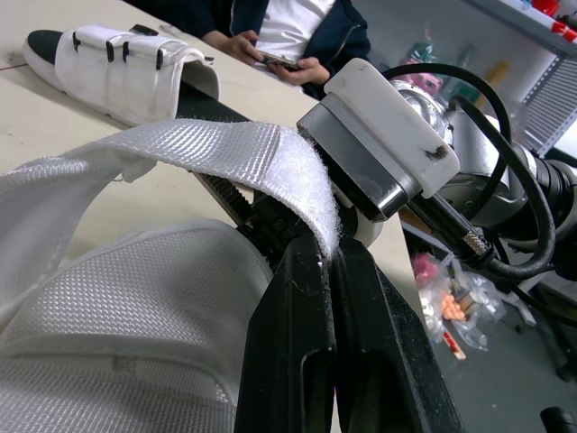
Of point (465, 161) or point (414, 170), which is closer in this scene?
point (414, 170)

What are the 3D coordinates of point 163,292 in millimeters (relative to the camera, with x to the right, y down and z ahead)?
(-39, 24, 110)

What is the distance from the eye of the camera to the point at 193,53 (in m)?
0.312

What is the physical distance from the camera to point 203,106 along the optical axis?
34.3cm

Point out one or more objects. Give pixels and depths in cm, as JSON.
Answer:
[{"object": "person", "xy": [289, 35], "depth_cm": 104.1}]

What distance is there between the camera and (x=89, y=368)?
0.330 ft

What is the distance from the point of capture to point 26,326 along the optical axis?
0.102m

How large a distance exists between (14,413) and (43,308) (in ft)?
0.088

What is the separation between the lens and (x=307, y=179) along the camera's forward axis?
96 mm

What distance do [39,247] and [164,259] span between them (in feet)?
0.130

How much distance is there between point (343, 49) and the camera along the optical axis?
1.079 metres

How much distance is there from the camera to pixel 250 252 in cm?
12.3

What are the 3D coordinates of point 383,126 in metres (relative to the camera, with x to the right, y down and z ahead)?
(0.027, -0.026, 0.102)

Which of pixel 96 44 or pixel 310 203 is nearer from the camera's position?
pixel 310 203

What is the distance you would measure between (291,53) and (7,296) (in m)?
1.069

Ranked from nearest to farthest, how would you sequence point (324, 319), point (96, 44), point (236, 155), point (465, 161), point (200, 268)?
point (324, 319), point (236, 155), point (200, 268), point (465, 161), point (96, 44)

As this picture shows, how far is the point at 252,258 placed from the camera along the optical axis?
122 mm

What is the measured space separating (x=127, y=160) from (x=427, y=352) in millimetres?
83
